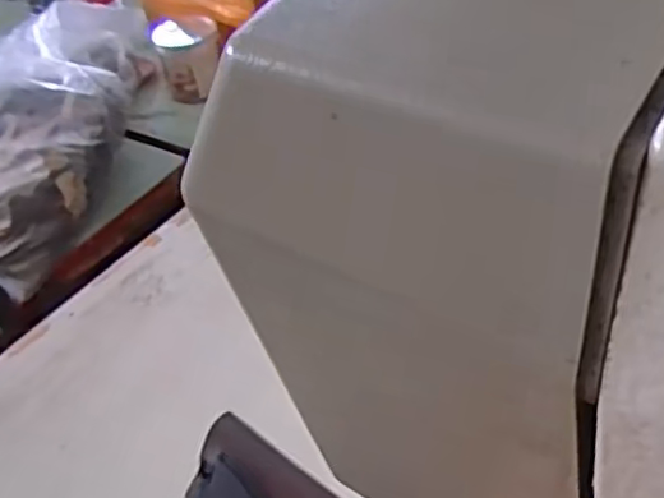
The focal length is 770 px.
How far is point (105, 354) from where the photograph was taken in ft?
2.026

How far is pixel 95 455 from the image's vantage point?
1.845 ft

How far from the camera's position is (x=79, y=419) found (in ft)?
1.919

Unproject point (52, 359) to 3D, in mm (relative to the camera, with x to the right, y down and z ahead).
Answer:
(-221, 87, 631)

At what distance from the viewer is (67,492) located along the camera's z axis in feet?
1.800

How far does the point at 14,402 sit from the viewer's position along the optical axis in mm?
606

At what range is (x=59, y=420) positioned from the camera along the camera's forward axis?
58.8 cm

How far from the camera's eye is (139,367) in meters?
0.598

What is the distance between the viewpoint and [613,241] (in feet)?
0.220

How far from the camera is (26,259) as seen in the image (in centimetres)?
78.7
